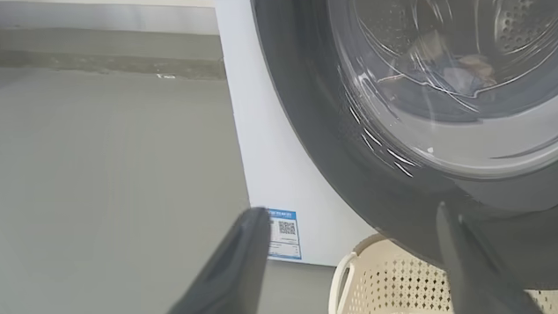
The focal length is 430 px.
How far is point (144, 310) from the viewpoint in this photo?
733mm

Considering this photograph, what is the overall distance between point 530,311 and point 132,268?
0.834 meters

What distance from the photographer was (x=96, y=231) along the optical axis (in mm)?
925

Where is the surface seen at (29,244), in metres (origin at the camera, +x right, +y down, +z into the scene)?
(-0.472, 0.170, 0.919)

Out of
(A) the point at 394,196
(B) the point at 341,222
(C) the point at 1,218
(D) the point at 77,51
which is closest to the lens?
(A) the point at 394,196

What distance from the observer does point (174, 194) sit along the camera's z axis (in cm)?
100.5

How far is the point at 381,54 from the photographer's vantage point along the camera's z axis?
1.740ft

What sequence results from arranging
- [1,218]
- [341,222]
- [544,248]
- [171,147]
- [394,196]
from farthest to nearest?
[171,147], [1,218], [341,222], [394,196], [544,248]

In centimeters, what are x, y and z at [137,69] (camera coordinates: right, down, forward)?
(-48.6, -30.8, 165.1)

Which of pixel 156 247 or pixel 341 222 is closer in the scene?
pixel 341 222

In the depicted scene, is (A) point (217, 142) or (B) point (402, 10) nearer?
(B) point (402, 10)

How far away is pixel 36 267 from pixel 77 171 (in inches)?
12.86

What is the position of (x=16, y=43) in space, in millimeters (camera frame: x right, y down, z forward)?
(-960, -420, 1799)

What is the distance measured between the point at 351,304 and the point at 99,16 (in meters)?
1.588

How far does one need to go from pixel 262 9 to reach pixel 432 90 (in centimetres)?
23.2

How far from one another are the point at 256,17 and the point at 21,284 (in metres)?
0.646

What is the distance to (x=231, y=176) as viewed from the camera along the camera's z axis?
3.411ft

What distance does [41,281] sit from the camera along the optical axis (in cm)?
82.4

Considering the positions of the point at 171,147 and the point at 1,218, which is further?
the point at 171,147

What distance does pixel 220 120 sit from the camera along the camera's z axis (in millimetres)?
1306

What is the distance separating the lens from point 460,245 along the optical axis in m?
0.081

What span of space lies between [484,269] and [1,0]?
6.816 feet

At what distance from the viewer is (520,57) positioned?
0.477 meters
